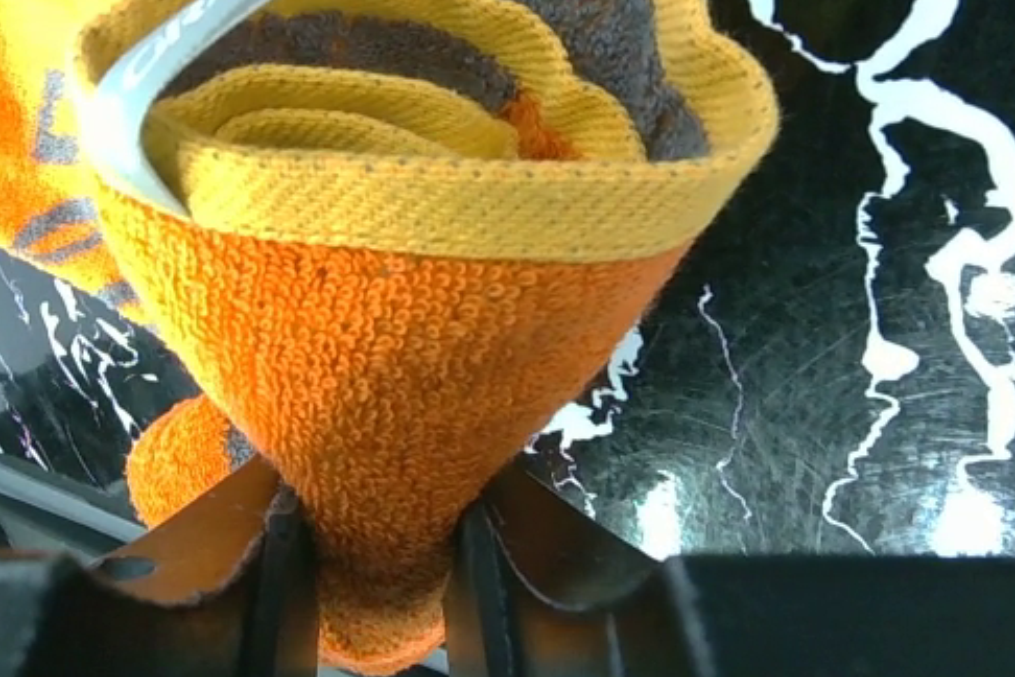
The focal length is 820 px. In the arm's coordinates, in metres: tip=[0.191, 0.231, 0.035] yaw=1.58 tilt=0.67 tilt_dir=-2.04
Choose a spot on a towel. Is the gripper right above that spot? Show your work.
Towel: pixel (431, 235)
Where the gripper would land: (453, 346)
Offset right in the image ≈ 0.036 m, ignoring height (the point only appears left of the landing spot because of the viewpoint)
Offset up in the image ≈ 0.067 m
Image right, in the arm's axes = (cos(yaw), sin(yaw)) = (cos(1.58), sin(1.58)) = (-0.009, 1.000)
Image up, in the arm's axes = (-sin(yaw), cos(yaw)) = (-1.000, -0.009)
Move = offset right * image right + offset up * image up = 0.036 * (-0.009, 1.000) + 0.067 * (-1.000, -0.009) = (-0.067, 0.035) m
Target = tip + move = (0.191, 0.231) + (-0.067, 0.035) = (0.124, 0.266) m
Length of the move = sqrt((-0.067)^2 + 0.035^2) = 0.076 m
Lined up (within 0.02 m)? 0.076 >= 0.02, so no
